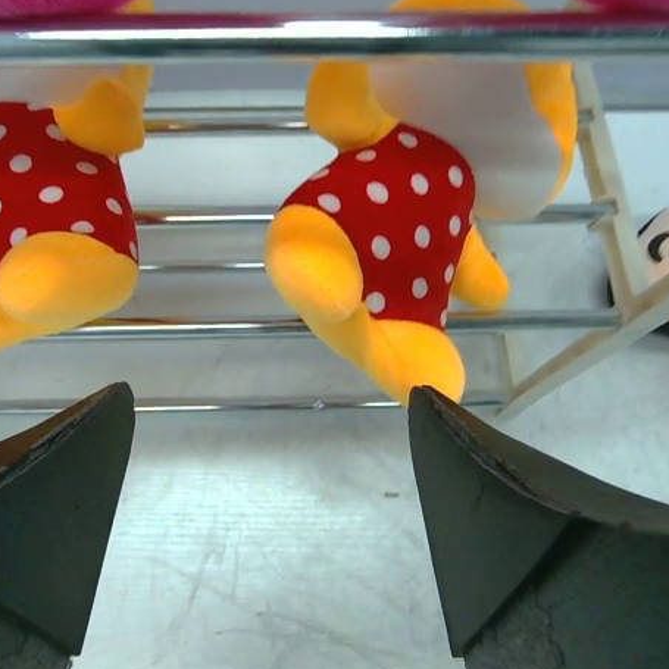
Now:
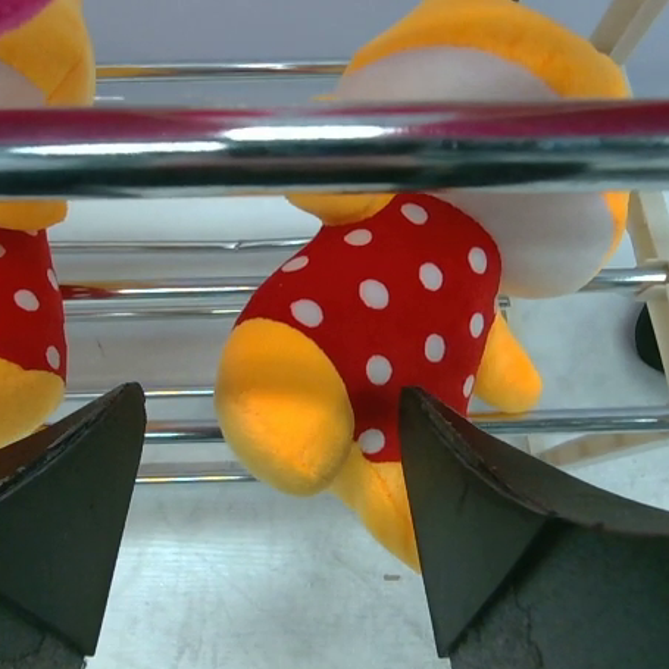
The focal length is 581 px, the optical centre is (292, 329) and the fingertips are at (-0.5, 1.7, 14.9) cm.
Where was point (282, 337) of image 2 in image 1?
[313, 216]
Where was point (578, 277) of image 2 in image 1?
[537, 198]
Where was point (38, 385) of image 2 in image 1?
[125, 267]
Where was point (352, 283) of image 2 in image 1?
[361, 184]
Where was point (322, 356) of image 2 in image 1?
[340, 231]
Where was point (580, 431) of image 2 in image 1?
[541, 329]
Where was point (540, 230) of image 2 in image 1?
[505, 156]
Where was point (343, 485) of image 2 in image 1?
[355, 342]
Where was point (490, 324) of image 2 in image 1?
[466, 230]
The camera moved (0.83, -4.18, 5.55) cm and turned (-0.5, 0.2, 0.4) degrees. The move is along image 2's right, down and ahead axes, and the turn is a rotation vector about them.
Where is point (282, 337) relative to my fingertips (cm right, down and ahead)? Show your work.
Match in image 1: (313, 216)
Lens distortion: small
With the camera's turn undone = (313, 216) rotated by (0.5, -0.2, -0.4) degrees = (310, 211)
Disparity in y = 211 - 337 = -126 px
Pixels from centre = 211 - 329 = -118 px
Depth = (focal length * move down - pixels from centre * move ahead) / disparity = (581 * (-4.18) - (-118) * 5.55) / (-126) = (-2428.58 - (-654.9)) / (-126) = -1773.68 / (-126) = 14.1 cm
Right of the camera = (x - centre x) * depth / focal length = (282 - 292) * 14.1 / 581 = -0.2 cm
Down from the camera = (y - centre y) * depth / focal length = (337 - 329) * 14.1 / 581 = 0.2 cm
Offset = (right, down, depth) - fingertips = (-0.2, 0.2, 14.1) - (-0.5, 1.7, 14.9) = (0.3, -1.5, -0.8) cm
Between the fingers? maybe
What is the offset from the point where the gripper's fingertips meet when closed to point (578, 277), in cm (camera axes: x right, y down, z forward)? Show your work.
Match in image 1: (537, 198)
Lens distortion: small
With the camera's turn undone = (537, 198) rotated by (0.5, -0.2, -0.4) degrees = (534, 191)
Disparity in y = 191 - 277 = -86 px
Pixels from centre = 191 - 329 = -138 px
Depth = (focal length * move down - pixels from centre * move ahead) / disparity = (581 * (-4.18) - (-138) * 5.55) / (-86) = (-2428.58 - (-765.9)) / (-86) = -1662.68 / (-86) = 19.3 cm
Right of the camera = (x - centre x) * depth / focal length = (578 - 292) * 19.3 / 581 = 9.5 cm
Down from the camera = (y - centre y) * depth / focal length = (277 - 329) * 19.3 / 581 = -1.7 cm
Offset = (right, down, depth) - fingertips = (9.5, -1.7, 19.3) - (-0.5, 1.7, 14.9) = (10.0, -3.4, 4.4) cm
Between the fingers? no
